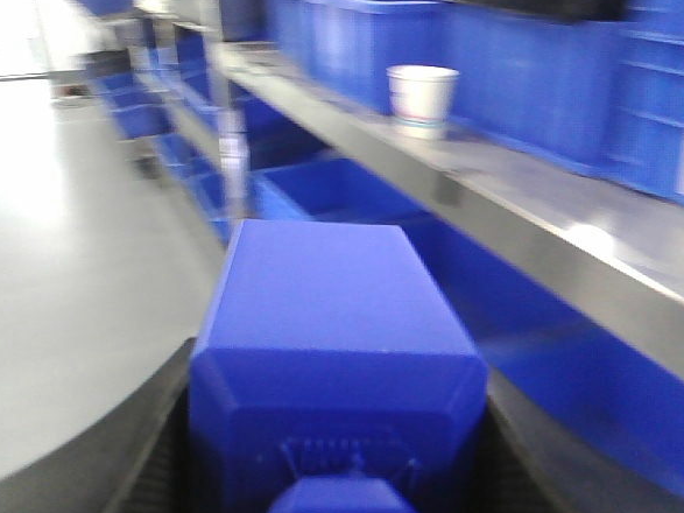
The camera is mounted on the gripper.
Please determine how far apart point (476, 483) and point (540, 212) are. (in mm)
489 mm
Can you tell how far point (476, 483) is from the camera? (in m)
0.096 m
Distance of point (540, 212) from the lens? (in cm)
54.9 cm
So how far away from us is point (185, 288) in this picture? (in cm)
207.7 cm
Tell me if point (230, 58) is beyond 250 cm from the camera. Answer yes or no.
no
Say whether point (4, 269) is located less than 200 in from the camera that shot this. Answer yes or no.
yes
